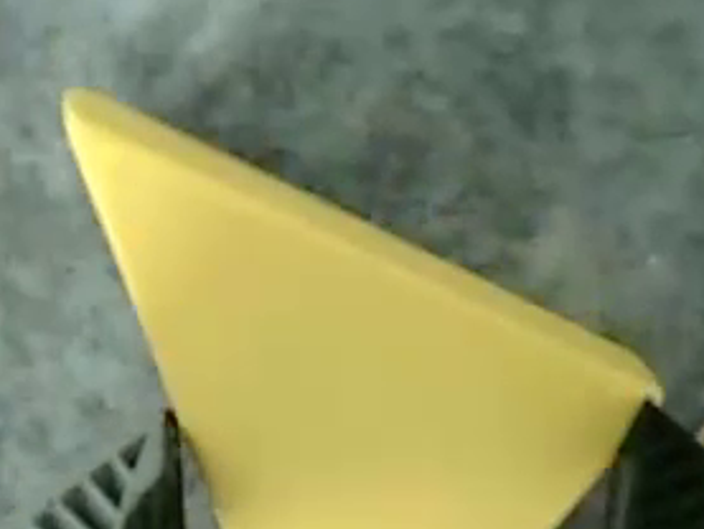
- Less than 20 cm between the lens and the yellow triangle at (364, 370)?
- yes
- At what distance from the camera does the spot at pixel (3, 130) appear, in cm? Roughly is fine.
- 11 cm
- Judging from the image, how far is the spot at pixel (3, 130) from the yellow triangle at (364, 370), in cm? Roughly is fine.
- 4 cm
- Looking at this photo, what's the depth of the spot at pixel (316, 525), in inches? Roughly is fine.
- 5 in
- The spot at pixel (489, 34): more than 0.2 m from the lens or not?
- no
